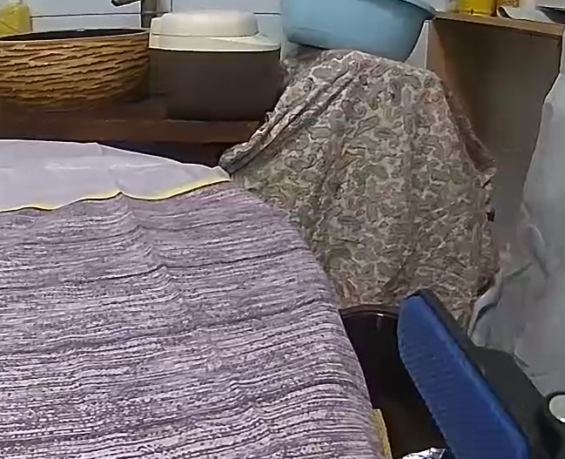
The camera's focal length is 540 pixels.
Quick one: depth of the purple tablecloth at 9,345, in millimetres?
310 mm, roughly.
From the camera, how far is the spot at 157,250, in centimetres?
Roughly 45.0 cm.
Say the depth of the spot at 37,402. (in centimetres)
I'd estimate 26.8 cm.
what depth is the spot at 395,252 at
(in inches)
It's about 39.8 in away.
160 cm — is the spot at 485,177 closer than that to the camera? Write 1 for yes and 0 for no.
1
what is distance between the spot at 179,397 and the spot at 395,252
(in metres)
Looks like 0.769 m.
